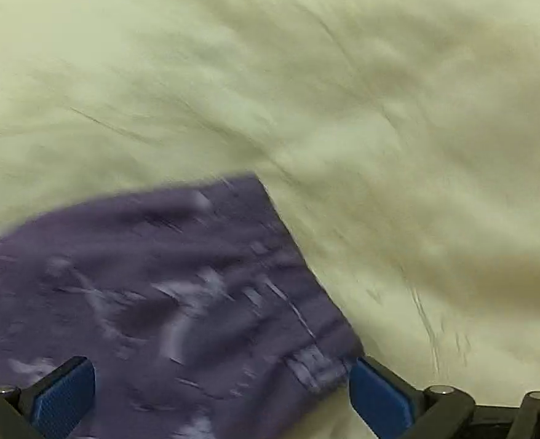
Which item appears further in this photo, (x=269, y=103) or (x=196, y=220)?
(x=269, y=103)

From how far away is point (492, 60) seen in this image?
0.22m

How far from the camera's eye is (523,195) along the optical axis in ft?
0.65

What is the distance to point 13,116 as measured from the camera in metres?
0.21

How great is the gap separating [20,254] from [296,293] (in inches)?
4.32

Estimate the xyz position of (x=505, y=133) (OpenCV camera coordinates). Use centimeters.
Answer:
(11.9, -4.6, 20.7)

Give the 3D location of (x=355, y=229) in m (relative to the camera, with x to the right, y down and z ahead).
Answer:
(0.037, 0.004, 0.196)

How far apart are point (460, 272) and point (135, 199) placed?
143mm

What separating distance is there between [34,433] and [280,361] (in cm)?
9.7

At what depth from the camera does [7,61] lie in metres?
0.25

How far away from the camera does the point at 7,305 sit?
15.4 centimetres

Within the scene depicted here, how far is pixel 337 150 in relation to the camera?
21.2cm

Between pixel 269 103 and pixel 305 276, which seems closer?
pixel 305 276

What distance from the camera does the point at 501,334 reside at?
0.18 metres

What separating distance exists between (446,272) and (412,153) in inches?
2.32

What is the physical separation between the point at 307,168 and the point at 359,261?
0.05 meters

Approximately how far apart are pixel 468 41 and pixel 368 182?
0.11 m

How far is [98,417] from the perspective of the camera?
0.14 meters

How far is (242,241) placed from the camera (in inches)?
6.86

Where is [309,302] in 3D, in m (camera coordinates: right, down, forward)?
(0.015, 0.030, 0.165)
